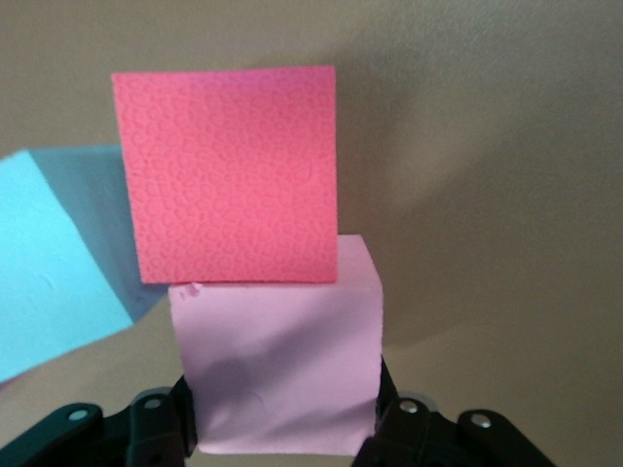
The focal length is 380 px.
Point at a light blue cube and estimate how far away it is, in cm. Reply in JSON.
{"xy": [50, 263], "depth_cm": 11.4}
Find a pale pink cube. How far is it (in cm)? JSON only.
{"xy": [282, 375], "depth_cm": 12.1}
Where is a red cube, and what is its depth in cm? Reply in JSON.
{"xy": [228, 175], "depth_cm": 10.4}
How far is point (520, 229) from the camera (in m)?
0.17
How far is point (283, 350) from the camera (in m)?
0.12
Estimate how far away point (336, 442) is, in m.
0.13
